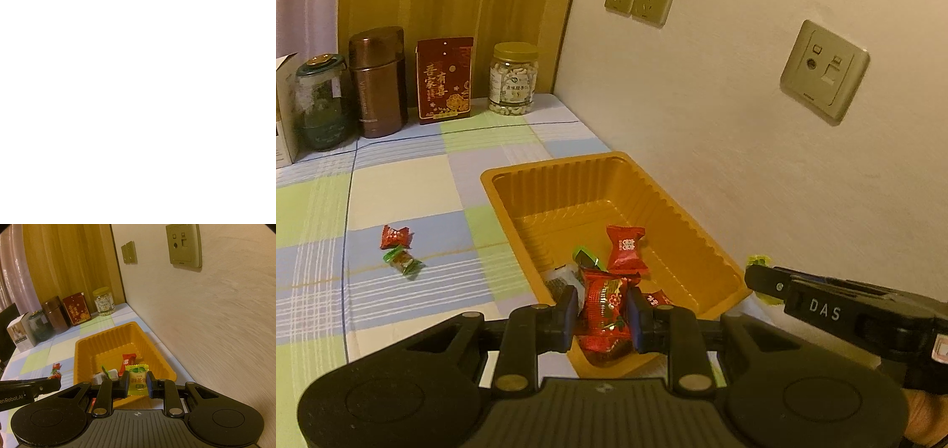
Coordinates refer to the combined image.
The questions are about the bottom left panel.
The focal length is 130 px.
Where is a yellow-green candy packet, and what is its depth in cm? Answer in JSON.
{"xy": [138, 379], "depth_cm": 13.0}
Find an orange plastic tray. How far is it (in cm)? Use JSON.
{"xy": [81, 348], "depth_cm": 38.7}
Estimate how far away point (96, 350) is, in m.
0.418
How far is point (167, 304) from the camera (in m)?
0.307
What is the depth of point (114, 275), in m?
0.648
